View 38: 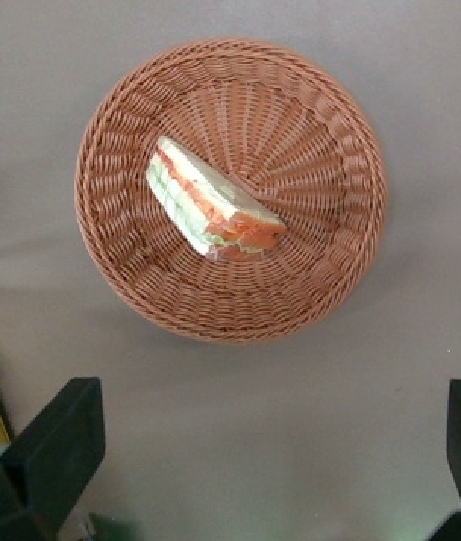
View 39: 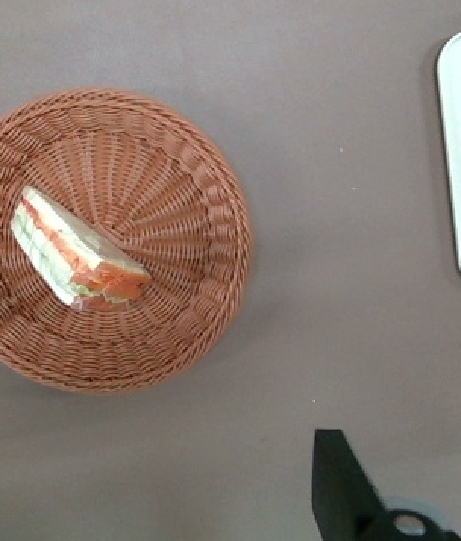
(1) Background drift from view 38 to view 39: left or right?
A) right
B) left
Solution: B) left
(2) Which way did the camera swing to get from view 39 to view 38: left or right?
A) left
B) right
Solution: A) left
